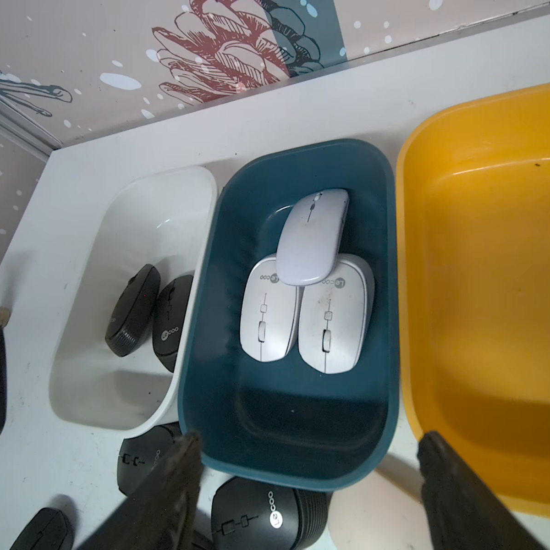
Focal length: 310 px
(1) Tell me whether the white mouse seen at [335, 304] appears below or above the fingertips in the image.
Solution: Above.
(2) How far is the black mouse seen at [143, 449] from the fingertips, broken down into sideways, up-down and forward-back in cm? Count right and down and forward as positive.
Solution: [-15.1, 16.8, 11.6]
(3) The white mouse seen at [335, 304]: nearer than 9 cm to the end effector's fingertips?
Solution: No.
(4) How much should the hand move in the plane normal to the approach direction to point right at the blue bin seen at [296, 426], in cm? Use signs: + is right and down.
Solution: [-1.4, 13.6]
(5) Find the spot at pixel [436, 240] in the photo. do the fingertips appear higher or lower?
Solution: Lower.
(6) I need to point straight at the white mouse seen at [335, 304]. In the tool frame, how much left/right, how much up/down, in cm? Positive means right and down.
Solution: [1.9, 4.8]
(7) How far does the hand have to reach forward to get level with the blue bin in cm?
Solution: 11.4
